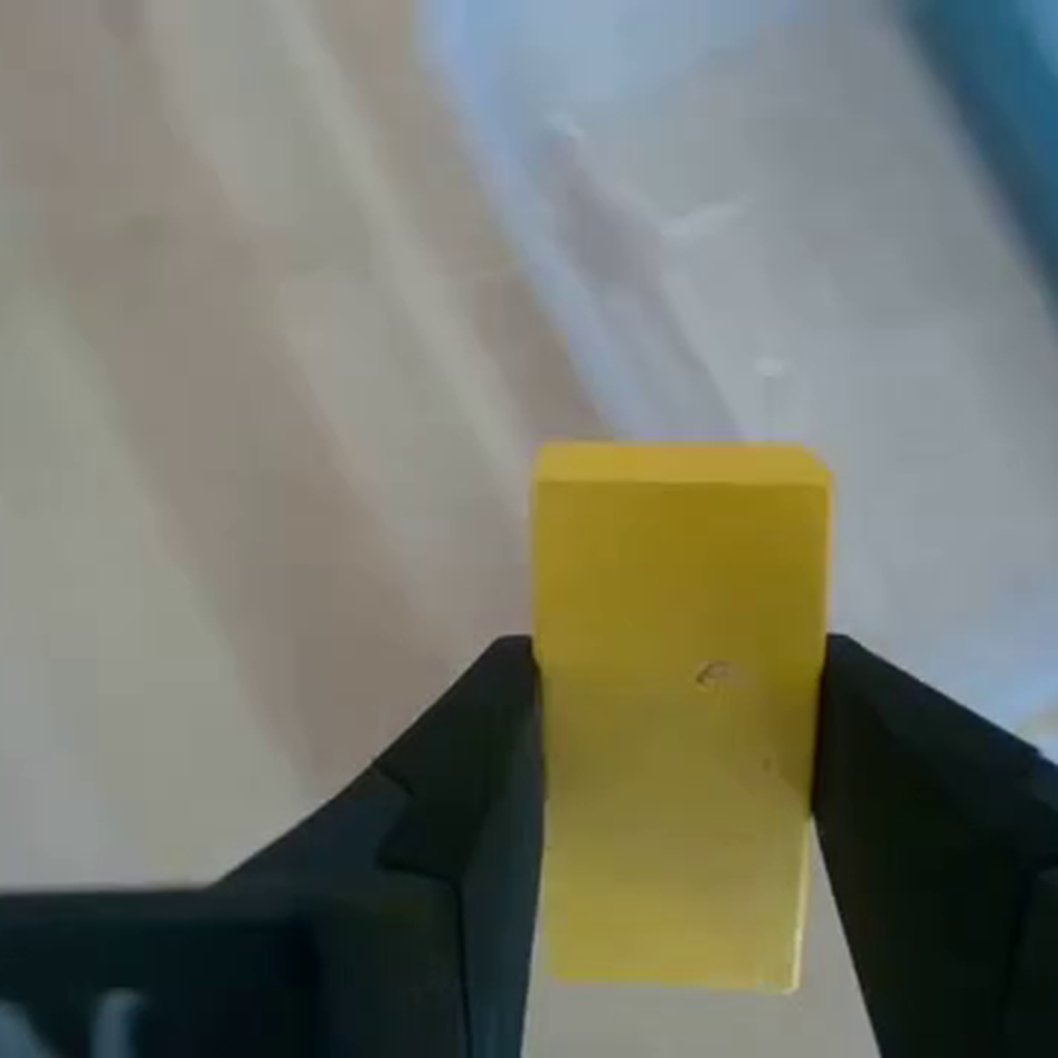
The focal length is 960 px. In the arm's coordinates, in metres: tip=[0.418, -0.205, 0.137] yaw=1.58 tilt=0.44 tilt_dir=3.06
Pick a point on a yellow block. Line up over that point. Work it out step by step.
Yellow block: at (683, 706)
Where the gripper would land: (654, 692)
Offset right in the picture ≈ 0.001 m
Offset up in the picture ≈ 0.000 m
Picture right, in the arm's axes = (cos(yaw), sin(yaw)) = (cos(1.58), sin(1.58)) = (-0.009, 1.000)
Picture up, in the arm's axes = (-sin(yaw), cos(yaw)) = (-1.000, -0.009)
Move = offset right × picture right + offset up × picture up = 0.001 × (-0.009, 1.000) + 0.000 × (-1.000, -0.009) = (0.000, 0.001) m
New position = tip + move = (0.418, -0.205) + (0.000, 0.001) = (0.418, -0.204) m
Length of the move = √(0.000² + 0.001²) = 0.001 m
Already lined up (within 0.02 m)? 0.001 < 0.02, so yes
